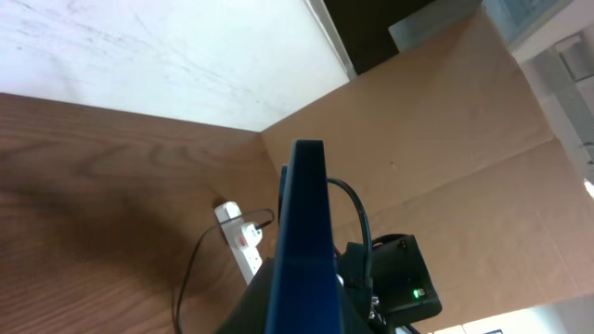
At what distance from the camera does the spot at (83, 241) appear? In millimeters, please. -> I'd estimate 371 millimeters.
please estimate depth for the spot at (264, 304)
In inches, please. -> Looks like 2.5 inches.
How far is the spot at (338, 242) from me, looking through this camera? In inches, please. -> 38.9 inches, roughly.
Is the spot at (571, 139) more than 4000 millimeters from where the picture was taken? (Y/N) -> N
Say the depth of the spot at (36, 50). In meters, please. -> About 0.329 meters.
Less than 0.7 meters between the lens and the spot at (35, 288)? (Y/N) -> Y
